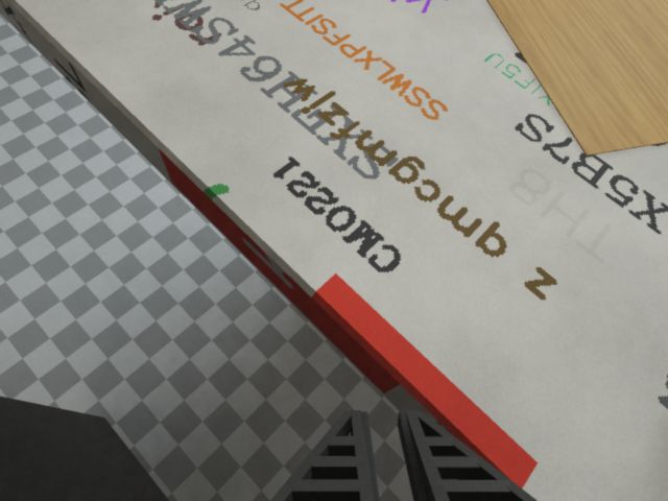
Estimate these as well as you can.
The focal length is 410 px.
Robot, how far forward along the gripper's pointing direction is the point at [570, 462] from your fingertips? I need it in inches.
Roughly 0.3 in.

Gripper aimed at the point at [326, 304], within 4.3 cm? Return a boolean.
True

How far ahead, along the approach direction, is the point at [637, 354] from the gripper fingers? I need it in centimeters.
It's 3.4 cm.

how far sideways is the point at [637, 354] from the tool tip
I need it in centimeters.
About 9.2 cm to the right.

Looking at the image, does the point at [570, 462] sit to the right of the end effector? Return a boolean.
True

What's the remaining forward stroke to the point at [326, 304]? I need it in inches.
I'd say 1.5 in.

